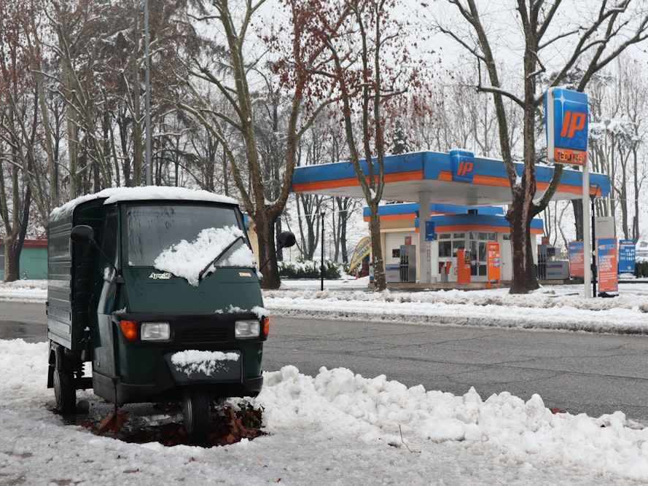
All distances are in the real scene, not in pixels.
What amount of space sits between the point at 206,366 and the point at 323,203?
6576 centimetres

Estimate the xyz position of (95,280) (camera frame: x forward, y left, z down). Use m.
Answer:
(6.95, 2.00, 0.33)

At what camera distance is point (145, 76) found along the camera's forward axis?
1389 inches

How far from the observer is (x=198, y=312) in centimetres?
610

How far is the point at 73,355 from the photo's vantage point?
7068 mm

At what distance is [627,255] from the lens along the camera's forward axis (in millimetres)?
39445

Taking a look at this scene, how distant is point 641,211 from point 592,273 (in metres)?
58.7

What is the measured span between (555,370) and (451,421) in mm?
4389

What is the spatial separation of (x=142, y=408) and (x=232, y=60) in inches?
1058

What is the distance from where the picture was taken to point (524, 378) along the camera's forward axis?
376 inches

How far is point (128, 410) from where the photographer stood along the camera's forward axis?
747cm

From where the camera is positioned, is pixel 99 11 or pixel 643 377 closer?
pixel 643 377

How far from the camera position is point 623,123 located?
4889 cm

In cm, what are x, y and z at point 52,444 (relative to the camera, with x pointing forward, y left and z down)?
(584, 199, 148)

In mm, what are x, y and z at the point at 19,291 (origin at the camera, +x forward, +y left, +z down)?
(35765, 13721, 2166)

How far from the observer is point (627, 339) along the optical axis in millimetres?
14075

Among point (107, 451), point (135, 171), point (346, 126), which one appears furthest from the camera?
point (135, 171)

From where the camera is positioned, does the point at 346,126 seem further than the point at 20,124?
No

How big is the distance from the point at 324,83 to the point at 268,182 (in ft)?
89.7

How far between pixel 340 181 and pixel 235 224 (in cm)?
2657

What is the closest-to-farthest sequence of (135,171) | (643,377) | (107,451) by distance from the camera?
(107,451), (643,377), (135,171)

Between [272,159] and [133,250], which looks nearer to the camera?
[133,250]

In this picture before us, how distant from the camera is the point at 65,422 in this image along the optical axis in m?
6.93
